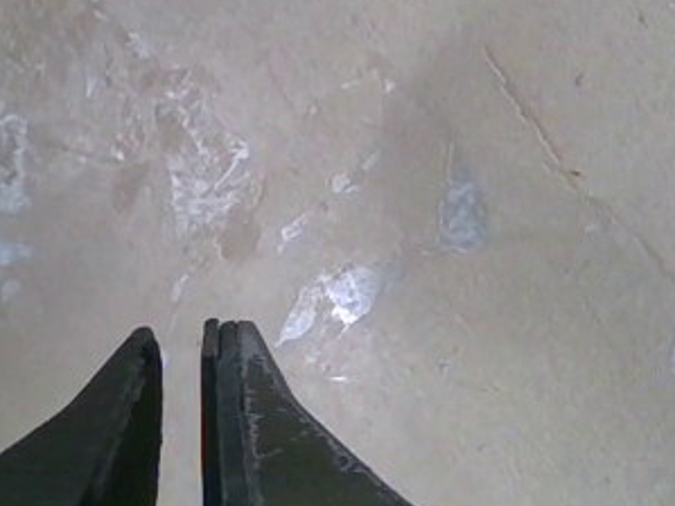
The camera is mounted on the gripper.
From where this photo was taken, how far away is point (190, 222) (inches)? That's 11.0 in.
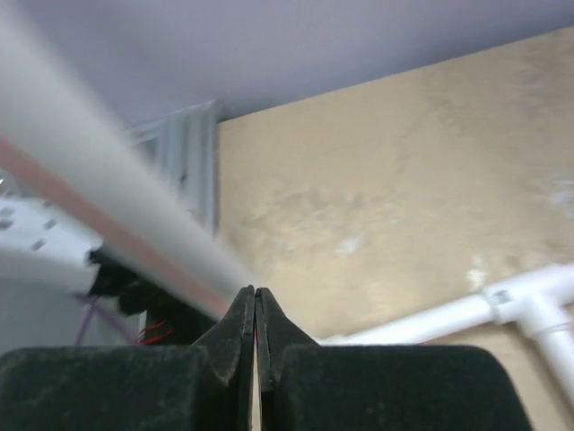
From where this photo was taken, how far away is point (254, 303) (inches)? That's 4.5 in.
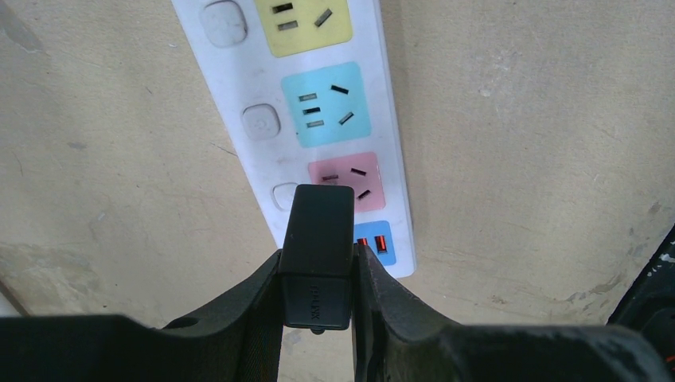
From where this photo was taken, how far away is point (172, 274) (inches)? That's 10.2 in.
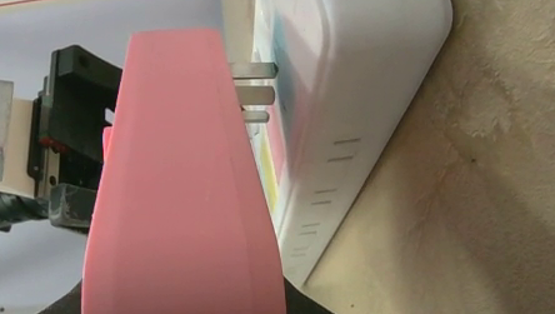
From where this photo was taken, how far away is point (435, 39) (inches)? That's 5.1 in.
